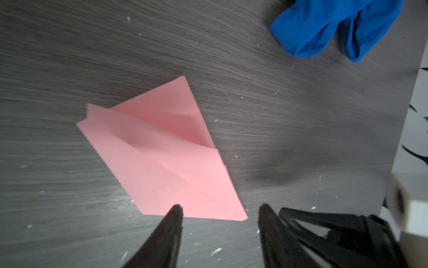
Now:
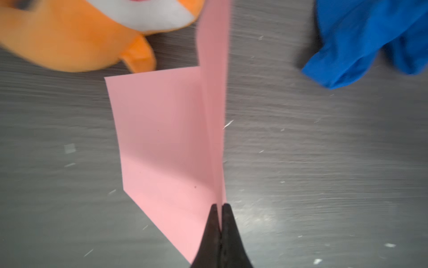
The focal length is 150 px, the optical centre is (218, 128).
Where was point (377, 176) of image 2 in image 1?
[315, 151]
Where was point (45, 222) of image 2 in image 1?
out of view
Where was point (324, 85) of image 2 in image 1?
[289, 50]
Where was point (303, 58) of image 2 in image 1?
[271, 15]
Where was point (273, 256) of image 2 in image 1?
[219, 234]
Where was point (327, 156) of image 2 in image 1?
[280, 130]
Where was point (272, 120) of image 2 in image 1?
[231, 84]
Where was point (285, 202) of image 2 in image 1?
[237, 177]
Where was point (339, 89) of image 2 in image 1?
[299, 62]
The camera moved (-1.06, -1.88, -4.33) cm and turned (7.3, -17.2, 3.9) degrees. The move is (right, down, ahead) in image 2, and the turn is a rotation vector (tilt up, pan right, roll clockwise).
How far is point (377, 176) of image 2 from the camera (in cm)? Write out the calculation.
In image 1: (315, 151)
Lens distortion: small
Corrected for the turn = (315, 151) rotated by (-7.3, 17.2, -3.9) degrees = (405, 171)
Disparity in x = 405 - 377 = 28 px
Pixels from centre = 405 - 218 = 187 px
Depth = (focal length * move right - pixels from centre * move ahead) / disparity = (150 * (-1.06) - 187 * (-4.33)) / 28 = (-159 - (-809.71)) / 28 = 650.71 / 28 = 23.2 cm
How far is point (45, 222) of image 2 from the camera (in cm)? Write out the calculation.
In image 1: out of view, so can't triangulate
Estimated depth ≈ 17.5 cm
